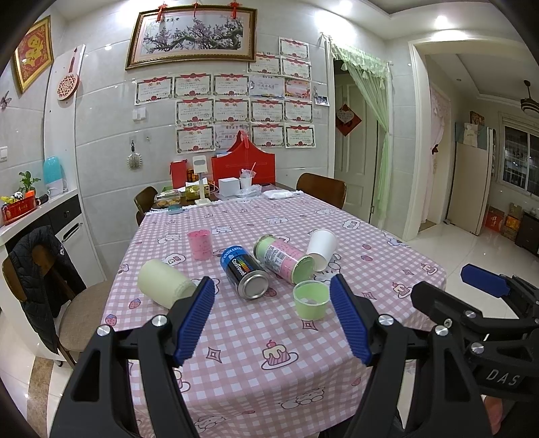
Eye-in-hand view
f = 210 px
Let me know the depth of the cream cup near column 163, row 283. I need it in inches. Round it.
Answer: Around 12 inches.
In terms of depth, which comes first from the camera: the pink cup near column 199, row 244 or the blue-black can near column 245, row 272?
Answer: The blue-black can.
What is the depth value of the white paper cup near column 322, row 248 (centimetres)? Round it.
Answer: 44 centimetres or so.
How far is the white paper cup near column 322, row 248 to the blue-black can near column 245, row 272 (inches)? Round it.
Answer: 7 inches
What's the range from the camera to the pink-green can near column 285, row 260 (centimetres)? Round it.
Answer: 40 centimetres from the camera.
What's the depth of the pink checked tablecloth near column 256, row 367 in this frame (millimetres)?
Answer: 236 millimetres, roughly.
